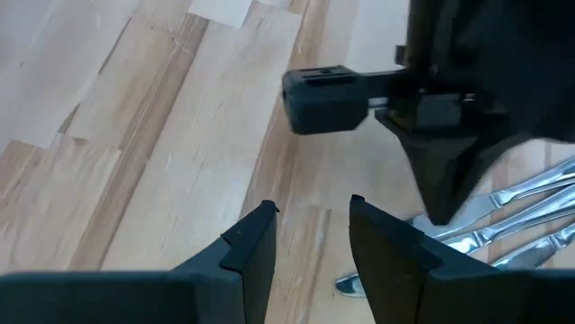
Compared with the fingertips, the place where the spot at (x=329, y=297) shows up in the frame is lower.
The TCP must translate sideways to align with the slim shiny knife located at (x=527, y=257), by 169 mm to the right.
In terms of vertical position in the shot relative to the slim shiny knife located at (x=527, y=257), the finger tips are further up.
